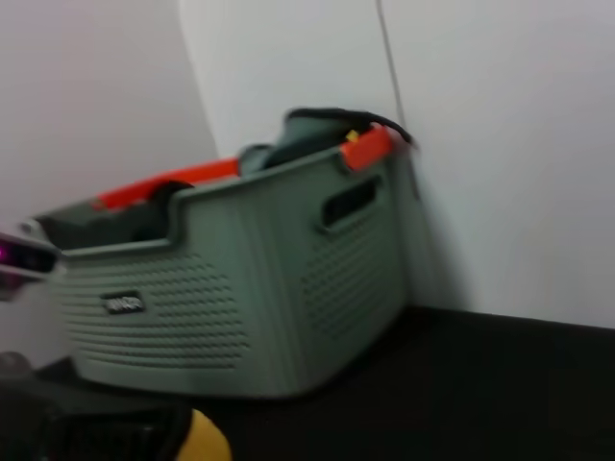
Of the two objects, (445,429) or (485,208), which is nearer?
(445,429)

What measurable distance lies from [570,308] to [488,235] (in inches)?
3.84

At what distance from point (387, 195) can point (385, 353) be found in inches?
6.32

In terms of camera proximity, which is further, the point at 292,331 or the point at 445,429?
the point at 292,331

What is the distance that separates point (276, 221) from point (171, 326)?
147mm

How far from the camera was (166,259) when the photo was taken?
48.9cm

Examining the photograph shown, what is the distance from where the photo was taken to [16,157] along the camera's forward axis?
0.740 meters

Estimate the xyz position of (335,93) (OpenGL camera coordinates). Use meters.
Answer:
(0.025, 0.158, -0.664)

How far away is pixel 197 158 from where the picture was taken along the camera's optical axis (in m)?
0.898

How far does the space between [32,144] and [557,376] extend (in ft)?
2.177

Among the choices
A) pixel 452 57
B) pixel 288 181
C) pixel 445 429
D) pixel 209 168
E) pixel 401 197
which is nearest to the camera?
pixel 445 429

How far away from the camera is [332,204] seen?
1.674 ft

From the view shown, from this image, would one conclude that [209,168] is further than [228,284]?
Yes

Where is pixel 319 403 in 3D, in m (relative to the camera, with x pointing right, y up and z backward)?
(0.005, -0.141, -0.480)

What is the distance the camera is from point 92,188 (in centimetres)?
80.0

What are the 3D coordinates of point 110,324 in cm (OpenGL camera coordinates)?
(-19.8, -8.9, -56.9)

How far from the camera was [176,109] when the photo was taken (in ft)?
2.867

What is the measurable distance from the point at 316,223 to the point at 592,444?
253 mm

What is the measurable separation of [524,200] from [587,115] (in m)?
0.094

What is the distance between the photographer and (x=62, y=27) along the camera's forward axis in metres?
0.773

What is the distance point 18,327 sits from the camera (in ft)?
2.438

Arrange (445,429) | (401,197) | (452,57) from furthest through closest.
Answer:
(401,197), (452,57), (445,429)

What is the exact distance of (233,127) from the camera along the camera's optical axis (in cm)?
85.7
